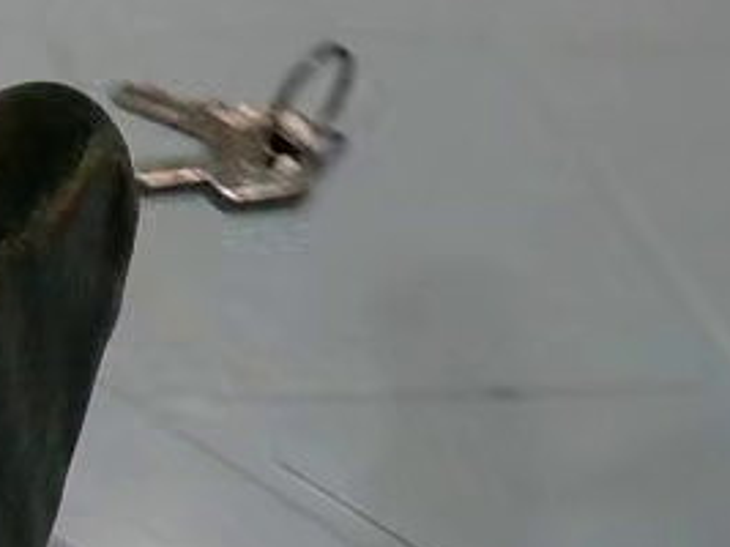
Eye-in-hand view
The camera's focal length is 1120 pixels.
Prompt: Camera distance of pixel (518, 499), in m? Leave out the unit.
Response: 0.19

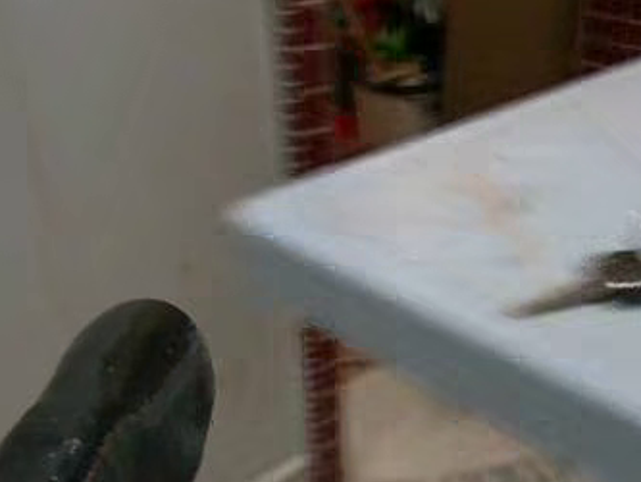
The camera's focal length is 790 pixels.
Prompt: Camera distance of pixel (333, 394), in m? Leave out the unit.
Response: 1.14

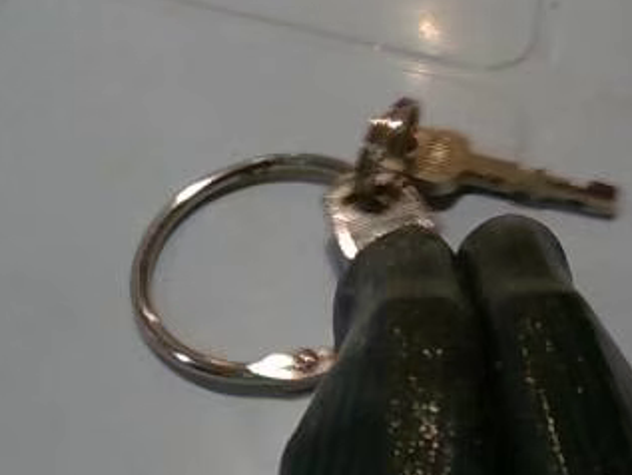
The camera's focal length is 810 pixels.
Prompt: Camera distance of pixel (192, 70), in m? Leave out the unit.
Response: 0.15

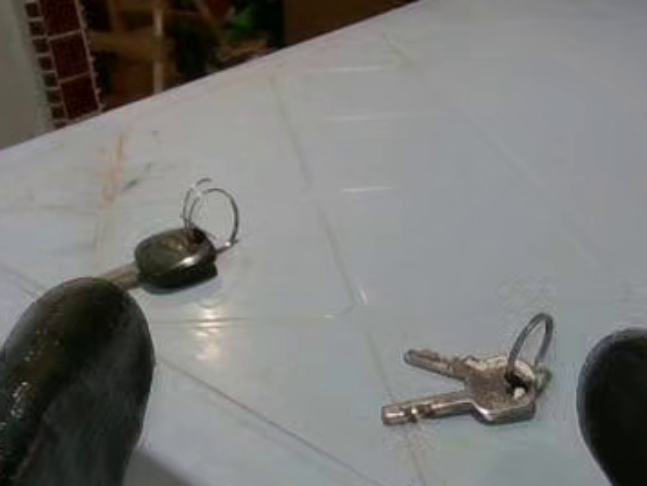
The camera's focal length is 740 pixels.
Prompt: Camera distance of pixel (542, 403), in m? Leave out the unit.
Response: 0.24

